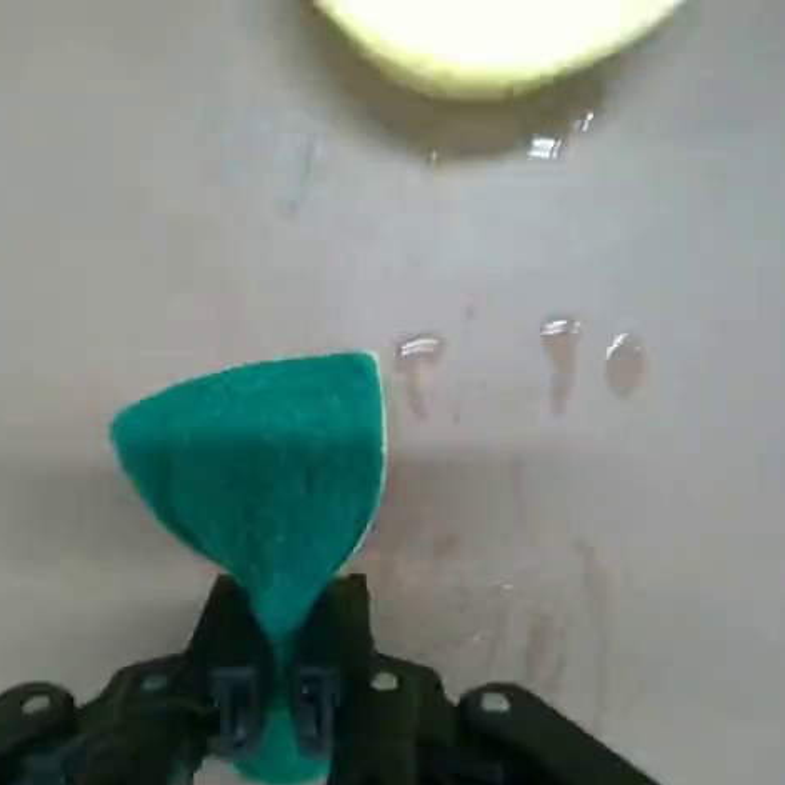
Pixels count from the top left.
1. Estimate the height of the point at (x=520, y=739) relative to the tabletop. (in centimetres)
12.3
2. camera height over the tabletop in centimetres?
20.9
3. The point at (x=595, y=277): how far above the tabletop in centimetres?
0.0
